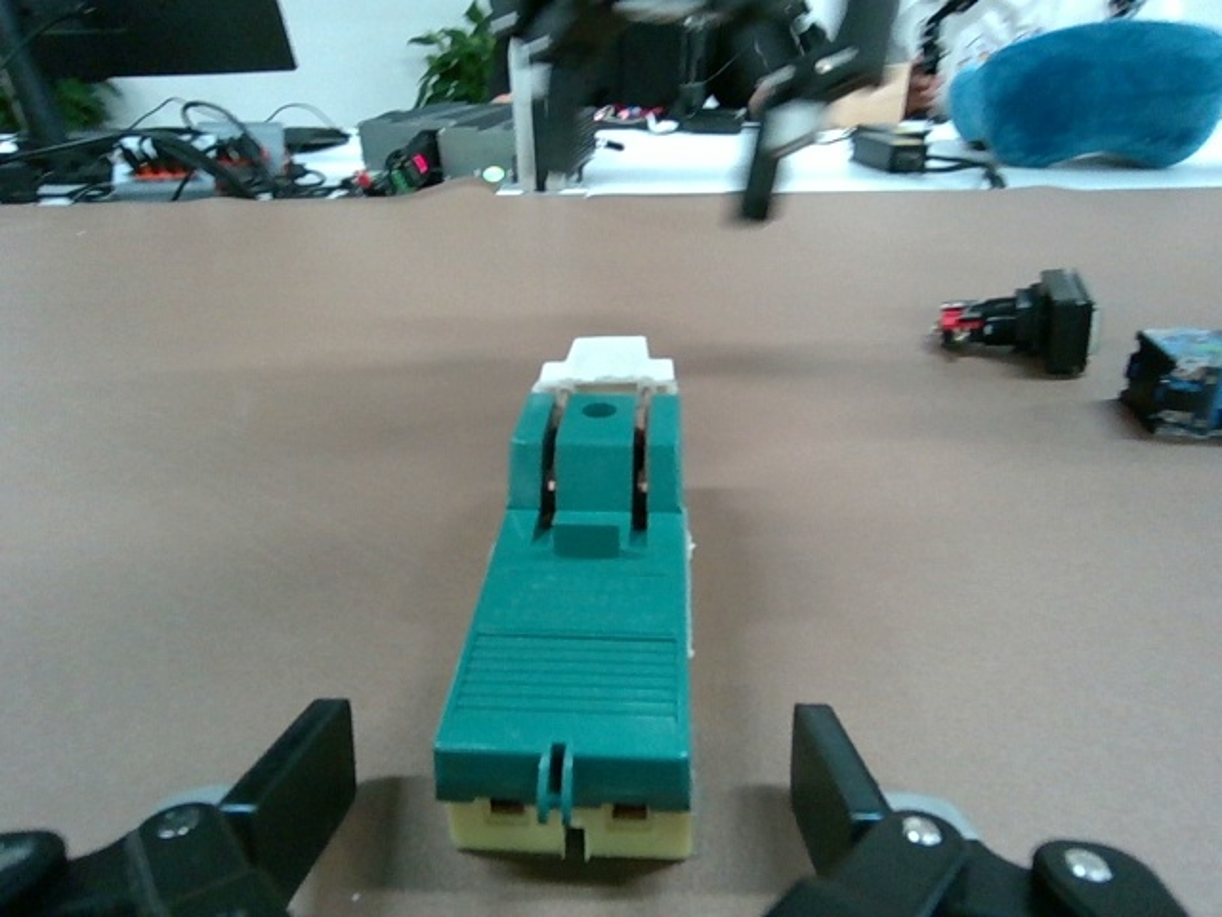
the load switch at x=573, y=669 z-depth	136 mm.
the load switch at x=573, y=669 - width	43 mm.
